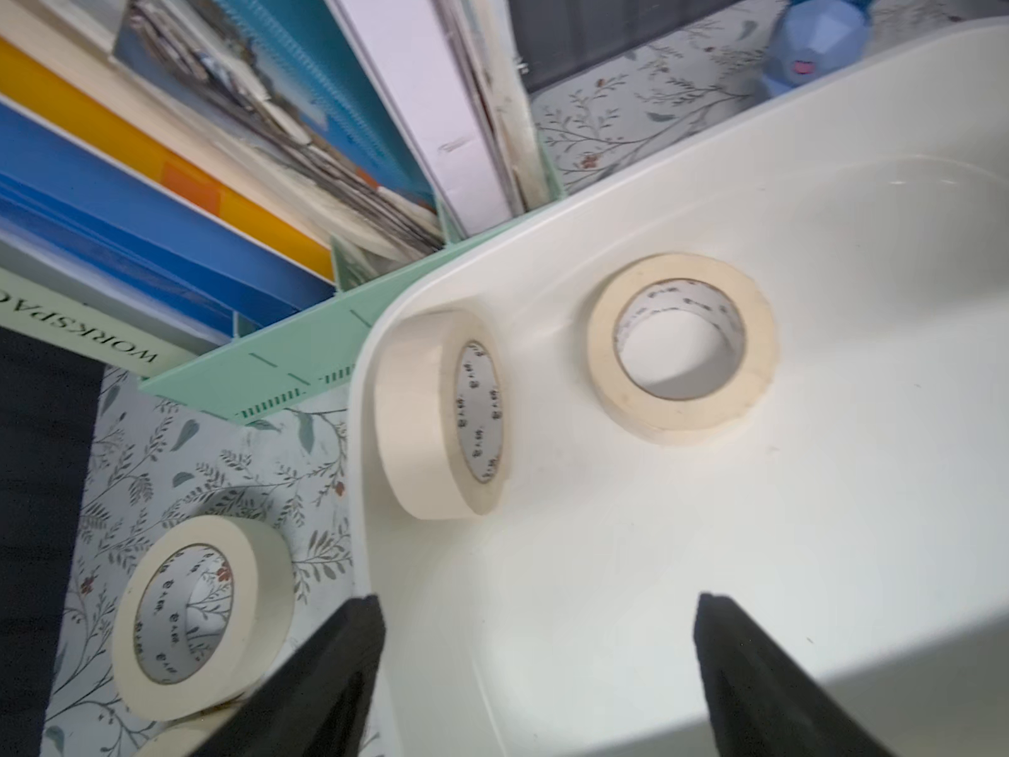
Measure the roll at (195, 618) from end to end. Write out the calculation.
Real size ≈ 12.1 cm
Edges: (118, 610), (287, 629)
Size in pixels = √((287 - 118)² + (629 - 610)²) = 170 px
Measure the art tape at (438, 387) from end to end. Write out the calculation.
Real size ≈ 10.3 cm
Edges: (427, 314), (453, 517)
Size in pixels = √((453 - 427)² + (517 - 314)²) = 205 px
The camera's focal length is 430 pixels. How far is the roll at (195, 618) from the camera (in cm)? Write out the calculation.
Depth = focal length · real size / size in pixels = 430 · 12.1 / 170 = 30.6 cm
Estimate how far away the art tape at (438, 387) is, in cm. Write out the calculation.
Depth = focal length · real size / size in pixels = 430 · 10.3 / 205 = 21.6 cm
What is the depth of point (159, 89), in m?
0.19
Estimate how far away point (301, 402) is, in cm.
36.9
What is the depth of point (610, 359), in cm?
27.6
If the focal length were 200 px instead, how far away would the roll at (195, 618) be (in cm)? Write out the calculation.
Depth = focal length · real size / size in pixels = 200 · 12.1 / 170 = 14.2 cm
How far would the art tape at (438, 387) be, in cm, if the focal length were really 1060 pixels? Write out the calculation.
Depth = focal length · real size / size in pixels = 1060 · 10.3 / 205 = 53.3 cm
